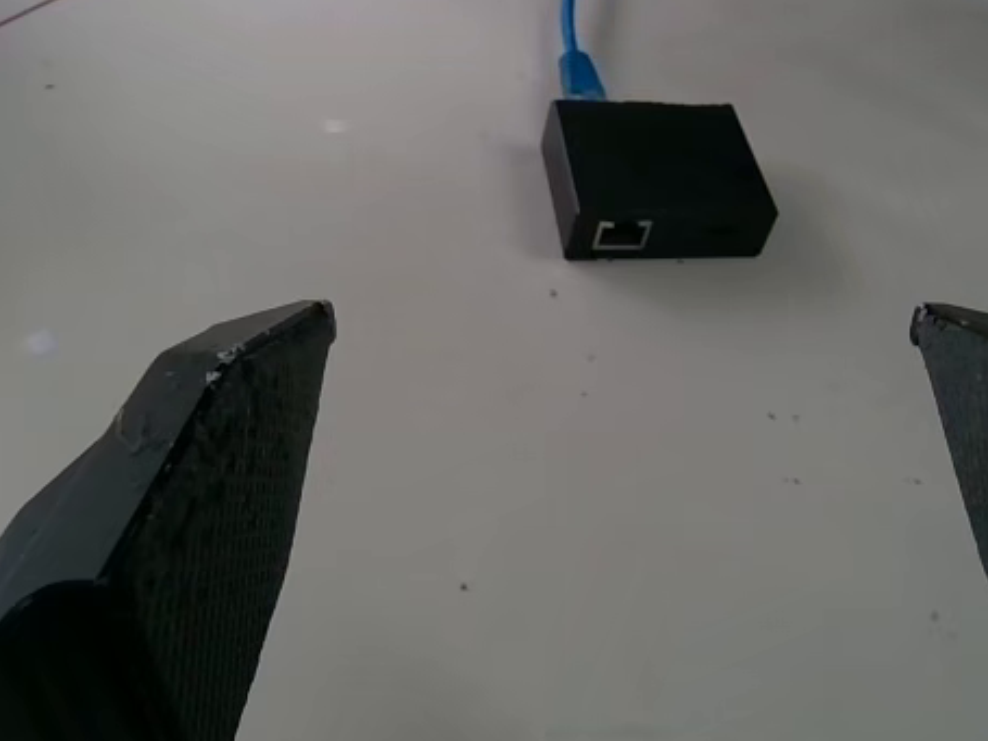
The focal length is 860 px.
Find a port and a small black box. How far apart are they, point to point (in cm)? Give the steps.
Port: pixel (628, 235), depth ≈ 21.1 cm
Small black box: pixel (654, 181), depth ≈ 21.5 cm
Offset in the image plane ≈ 1.5 cm
Depth offset = 21.5 − 21.1 = 0.4 cm
Total distance = √(offset in the image plane² + depth offset²) = √(1.5² + 0.4²) = 1.6 cm
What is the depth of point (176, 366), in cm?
7.4
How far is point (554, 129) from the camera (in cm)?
22.8
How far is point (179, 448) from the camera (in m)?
0.07
